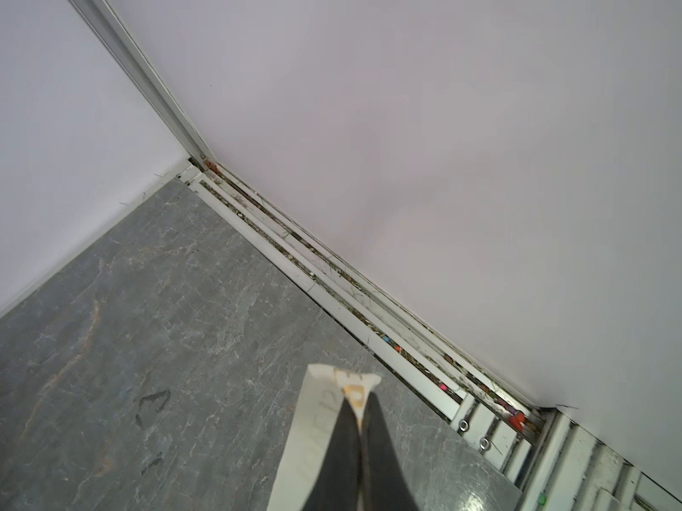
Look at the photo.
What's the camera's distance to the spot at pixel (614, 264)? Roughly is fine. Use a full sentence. The distance from the camera to the spot at pixel (614, 264) is 6 in.
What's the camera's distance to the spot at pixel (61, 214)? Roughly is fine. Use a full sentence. The distance from the camera to the spot at pixel (61, 214) is 20 in.
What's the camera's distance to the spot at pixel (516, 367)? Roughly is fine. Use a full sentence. The distance from the camera to the spot at pixel (516, 367) is 13 in.
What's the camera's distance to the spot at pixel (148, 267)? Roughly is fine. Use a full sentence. The distance from the camera to the spot at pixel (148, 267) is 19 in.
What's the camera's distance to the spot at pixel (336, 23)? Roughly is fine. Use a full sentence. The distance from the camera to the spot at pixel (336, 23) is 7 in.
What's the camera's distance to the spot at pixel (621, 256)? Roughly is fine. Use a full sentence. The distance from the camera to the spot at pixel (621, 256) is 6 in.
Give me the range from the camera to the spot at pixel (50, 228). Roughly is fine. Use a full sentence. The photo places the spot at pixel (50, 228) at a depth of 20 in.
